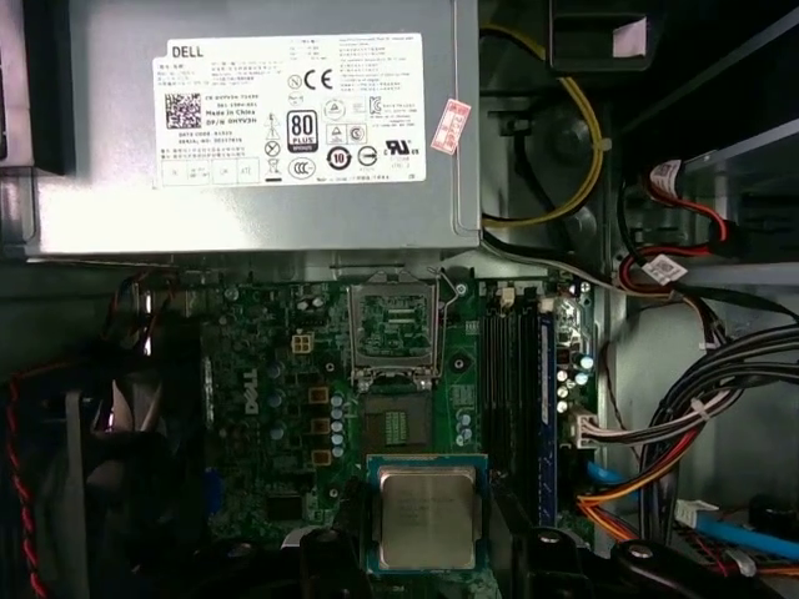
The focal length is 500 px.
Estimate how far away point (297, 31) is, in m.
0.141
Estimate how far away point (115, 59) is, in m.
0.140
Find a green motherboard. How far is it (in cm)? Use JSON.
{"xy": [270, 362], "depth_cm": 28.6}
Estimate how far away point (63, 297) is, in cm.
18.5
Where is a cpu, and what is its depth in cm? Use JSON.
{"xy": [428, 516], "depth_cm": 15.0}
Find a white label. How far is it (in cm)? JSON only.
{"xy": [277, 147], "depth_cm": 14.3}
